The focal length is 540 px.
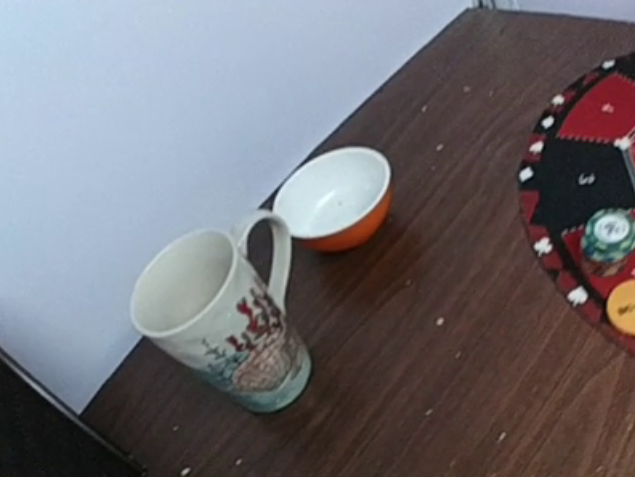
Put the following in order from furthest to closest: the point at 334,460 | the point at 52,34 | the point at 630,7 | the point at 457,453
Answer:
the point at 630,7 → the point at 52,34 → the point at 334,460 → the point at 457,453

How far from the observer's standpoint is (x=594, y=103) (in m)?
0.515

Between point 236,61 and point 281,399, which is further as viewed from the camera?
point 236,61

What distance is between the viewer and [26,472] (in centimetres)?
36.4

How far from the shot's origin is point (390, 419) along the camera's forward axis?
1.248ft

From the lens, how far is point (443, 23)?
772 mm

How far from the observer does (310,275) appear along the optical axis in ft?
1.706

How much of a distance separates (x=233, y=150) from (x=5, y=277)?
0.281m

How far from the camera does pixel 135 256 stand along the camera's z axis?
1.825 ft

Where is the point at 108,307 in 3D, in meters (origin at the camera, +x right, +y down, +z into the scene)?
(-0.225, 0.070, 0.547)

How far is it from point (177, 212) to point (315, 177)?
0.157 metres

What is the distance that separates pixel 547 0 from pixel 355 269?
569 millimetres

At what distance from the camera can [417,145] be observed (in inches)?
23.20

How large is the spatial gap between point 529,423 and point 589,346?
73 mm

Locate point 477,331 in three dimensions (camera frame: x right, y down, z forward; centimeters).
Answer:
(12.2, 7.1, 39.8)

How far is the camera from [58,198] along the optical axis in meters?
0.485

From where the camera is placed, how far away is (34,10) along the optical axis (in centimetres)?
41.9

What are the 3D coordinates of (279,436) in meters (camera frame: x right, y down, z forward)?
(-0.033, 0.156, 0.412)

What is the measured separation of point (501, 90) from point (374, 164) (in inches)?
8.31

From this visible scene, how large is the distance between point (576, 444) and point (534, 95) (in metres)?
0.405

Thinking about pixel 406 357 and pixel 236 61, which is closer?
pixel 406 357

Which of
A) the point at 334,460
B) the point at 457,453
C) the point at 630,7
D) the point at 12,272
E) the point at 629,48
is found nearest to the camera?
the point at 457,453

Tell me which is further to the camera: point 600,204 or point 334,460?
point 600,204
